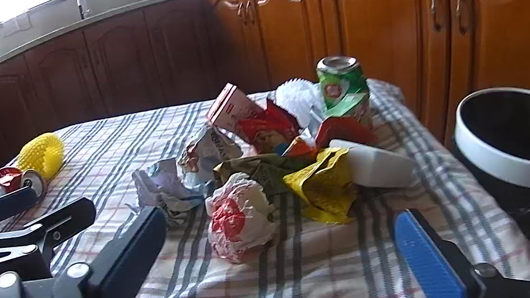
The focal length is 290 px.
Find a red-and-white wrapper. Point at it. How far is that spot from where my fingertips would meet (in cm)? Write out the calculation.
Where the fingertips would meet: at (281, 206), depth: about 12.9 cm
Red-and-white wrapper: at (239, 218), depth: about 19.8 cm
Forward = object depth - fingertip depth = 19.8 - 12.9 = 6.9 cm
Right of the fingertips: about -2.9 cm
Down from the fingertips: about 2.9 cm
Distance = sqrt(forward^2 + right^2 + down^2) = sqrt(6.9^2 + (-2.9)^2 + 2.9^2) = 8.0 cm
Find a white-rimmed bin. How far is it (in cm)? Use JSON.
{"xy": [519, 137], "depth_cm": 33.8}
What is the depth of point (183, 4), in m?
1.478
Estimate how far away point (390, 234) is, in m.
0.206
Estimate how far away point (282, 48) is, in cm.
118.8
